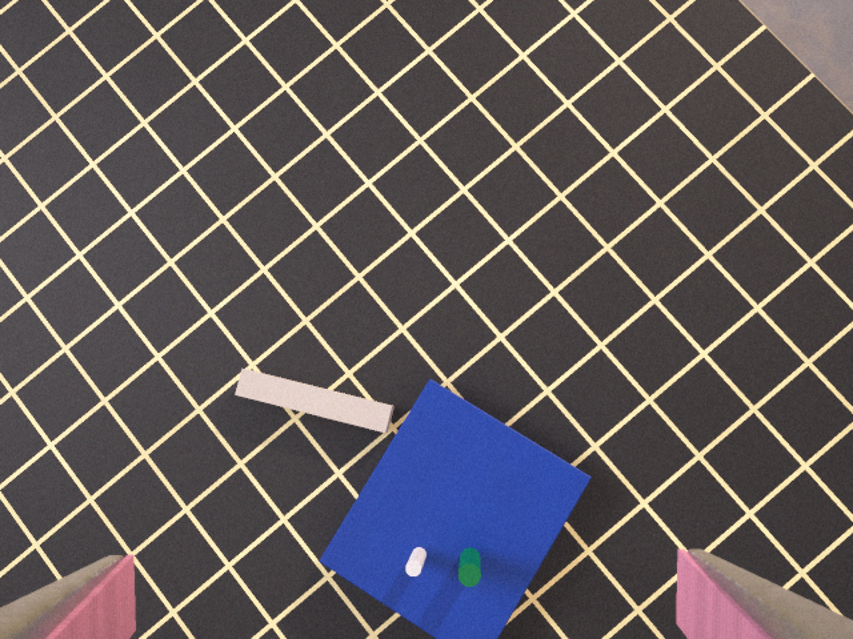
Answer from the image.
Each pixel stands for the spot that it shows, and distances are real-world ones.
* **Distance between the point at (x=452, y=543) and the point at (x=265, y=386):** 10.1 centimetres
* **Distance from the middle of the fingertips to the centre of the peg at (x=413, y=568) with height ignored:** 3.0 centimetres
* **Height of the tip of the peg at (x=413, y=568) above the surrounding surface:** 2.8 centimetres
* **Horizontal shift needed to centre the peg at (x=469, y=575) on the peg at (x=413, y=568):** 2.0 centimetres
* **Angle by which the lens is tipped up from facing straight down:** 8 degrees
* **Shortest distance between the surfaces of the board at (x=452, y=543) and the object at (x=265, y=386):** 0.5 centimetres
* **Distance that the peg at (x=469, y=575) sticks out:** 3.3 centimetres
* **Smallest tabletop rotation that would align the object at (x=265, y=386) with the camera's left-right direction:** 14 degrees
